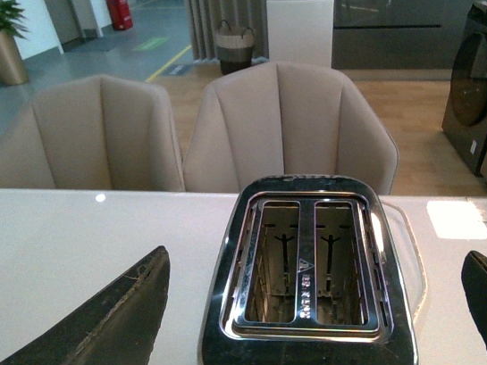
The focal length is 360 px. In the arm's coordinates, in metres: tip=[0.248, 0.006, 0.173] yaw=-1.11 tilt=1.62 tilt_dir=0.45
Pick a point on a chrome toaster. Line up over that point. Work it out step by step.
Chrome toaster: pixel (304, 356)
Spot straight below the gripper: below the image
Error right in the image ≈ 0.000 m
Error up in the image ≈ 0.074 m
Image right, in the arm's axes = (cos(yaw), sin(yaw)) = (cos(-1.11), sin(-1.11)) = (0.445, -0.896)
Image up, in the arm's axes = (-sin(yaw), cos(yaw)) = (0.896, 0.445)
Move = error right · image right + error up · image up = 0.000 · (0.445, -0.896) + 0.074 · (0.896, 0.445) = (0.066, 0.033) m
New position = tip + move = (0.248, 0.006) + (0.066, 0.033) = (0.314, 0.039) m
Distance to move = √(0.066² + 0.033²) = 0.074 m
Lined up before the move (within 0.02 m)? 0.074 ≥ 0.02, so no
